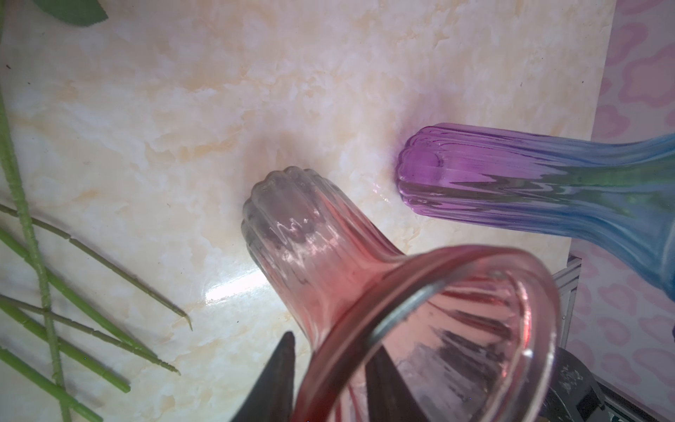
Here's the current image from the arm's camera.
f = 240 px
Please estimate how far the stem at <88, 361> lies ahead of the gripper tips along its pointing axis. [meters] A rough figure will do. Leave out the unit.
0.08
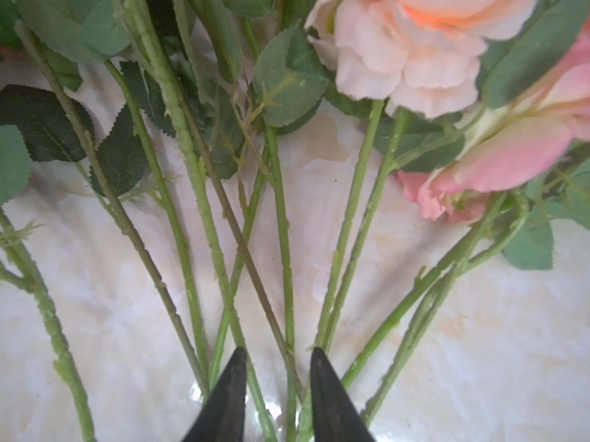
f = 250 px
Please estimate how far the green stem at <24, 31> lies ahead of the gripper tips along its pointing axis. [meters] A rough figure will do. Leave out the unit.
0.09
